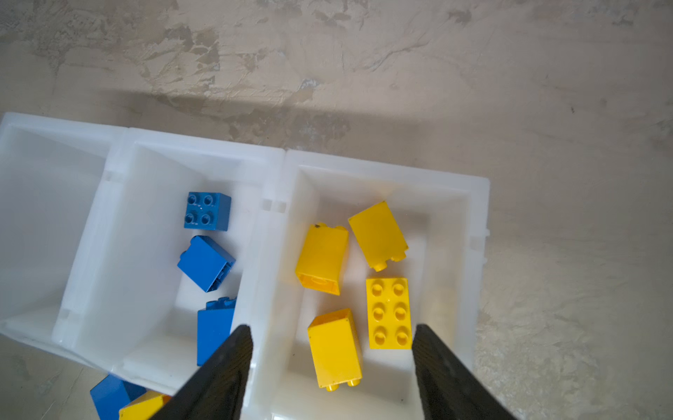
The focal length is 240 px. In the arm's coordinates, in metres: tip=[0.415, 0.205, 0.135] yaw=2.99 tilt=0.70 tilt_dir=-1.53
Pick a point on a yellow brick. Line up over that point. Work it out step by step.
Yellow brick: pixel (389, 317)
Where the gripper would land: (350, 299)
Offset right in the image: about 0.030 m
Offset up in the image: about -0.010 m
Image right, in the arm's axes = (cos(yaw), sin(yaw)) = (cos(2.99), sin(2.99)) = (-0.989, 0.151)
Image up, in the arm's axes = (-sin(yaw), cos(yaw)) = (-0.151, -0.989)
Move = offset right * image right + offset up * image up = 0.030 * (-0.989, 0.151) + (-0.010) * (-0.151, -0.989) = (-0.028, 0.014) m
New position = tip + move = (0.415, 0.205) + (-0.028, 0.014) = (0.387, 0.219) m
Distance to move = sqrt((-0.028)^2 + 0.014^2) = 0.031 m
Lined up before the move (within 0.02 m)? 0.031 >= 0.02, so no
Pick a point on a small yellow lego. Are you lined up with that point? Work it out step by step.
Small yellow lego: pixel (333, 334)
Where the gripper would land: (350, 299)
Offset right in the image: about -0.011 m
Offset up in the image: about -0.019 m
Image right, in the arm's axes = (cos(yaw), sin(yaw)) = (cos(2.99), sin(2.99)) = (-0.989, 0.151)
Image up, in the arm's axes = (-sin(yaw), cos(yaw)) = (-0.151, -0.989)
Move = offset right * image right + offset up * image up = -0.011 * (-0.989, 0.151) + (-0.019) * (-0.151, -0.989) = (0.014, 0.017) m
New position = tip + move = (0.415, 0.205) + (0.014, 0.017) = (0.429, 0.222) m
Distance to move = sqrt(0.014^2 + 0.017^2) = 0.022 m
Lined up (within 0.02 m)? 0.022 >= 0.02, so no
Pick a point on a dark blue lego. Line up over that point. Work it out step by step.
Dark blue lego: pixel (209, 206)
Where the gripper would land: (350, 299)
Offset right in the image: about -0.123 m
Offset up in the image: about 0.074 m
Image right, in the arm's axes = (cos(yaw), sin(yaw)) = (cos(2.99), sin(2.99)) = (-0.989, 0.151)
Image up, in the arm's axes = (-sin(yaw), cos(yaw)) = (-0.151, -0.989)
Move = offset right * image right + offset up * image up = -0.123 * (-0.989, 0.151) + 0.074 * (-0.151, -0.989) = (0.110, -0.092) m
New position = tip + move = (0.415, 0.205) + (0.110, -0.092) = (0.525, 0.113) m
Distance to move = sqrt(0.110^2 + (-0.092)^2) = 0.143 m
Lined up before the move (within 0.02 m)? 0.143 >= 0.02, so no
